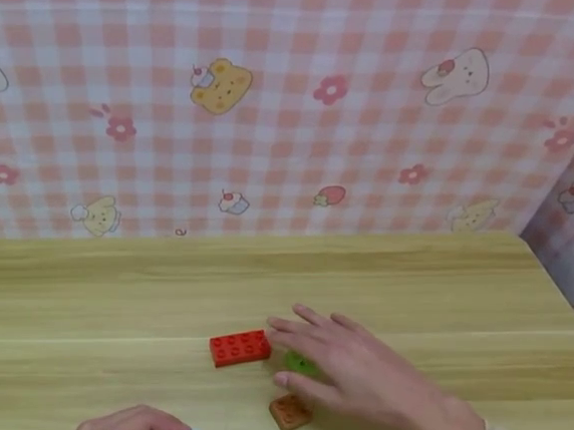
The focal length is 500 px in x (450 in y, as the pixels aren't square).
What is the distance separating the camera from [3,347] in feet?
1.69

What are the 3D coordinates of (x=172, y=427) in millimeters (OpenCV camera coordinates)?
(-96, 202, 412)

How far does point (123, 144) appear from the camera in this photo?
574 millimetres

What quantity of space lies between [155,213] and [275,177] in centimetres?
16.7

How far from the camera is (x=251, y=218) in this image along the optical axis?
0.69 metres

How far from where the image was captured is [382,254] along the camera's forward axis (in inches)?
27.89

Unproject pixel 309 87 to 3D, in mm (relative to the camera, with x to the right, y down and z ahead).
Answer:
(22, -150, 553)

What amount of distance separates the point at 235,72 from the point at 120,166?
189 millimetres

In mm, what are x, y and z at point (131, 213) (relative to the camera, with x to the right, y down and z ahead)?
(-207, -3, 648)

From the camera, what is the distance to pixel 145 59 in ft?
1.67

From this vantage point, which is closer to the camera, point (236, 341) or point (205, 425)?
point (205, 425)

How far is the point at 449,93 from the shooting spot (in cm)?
60.1

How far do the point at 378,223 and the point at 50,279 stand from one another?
17.71 inches

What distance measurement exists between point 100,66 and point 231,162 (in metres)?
0.20

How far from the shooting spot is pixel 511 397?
572mm

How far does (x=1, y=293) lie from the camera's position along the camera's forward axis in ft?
1.84

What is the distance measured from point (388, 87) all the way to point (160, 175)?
0.28 meters

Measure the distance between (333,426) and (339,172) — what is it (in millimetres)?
328

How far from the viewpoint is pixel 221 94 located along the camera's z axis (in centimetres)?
54.7
